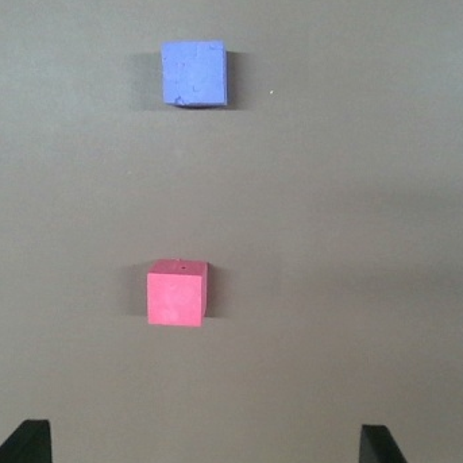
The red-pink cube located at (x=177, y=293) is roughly 6.7 centimeters across.
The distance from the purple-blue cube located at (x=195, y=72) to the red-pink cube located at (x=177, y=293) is 23.1 centimeters.
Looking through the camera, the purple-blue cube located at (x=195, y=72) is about 51.8 centimeters away.
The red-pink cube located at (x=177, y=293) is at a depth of 57.2 centimeters.
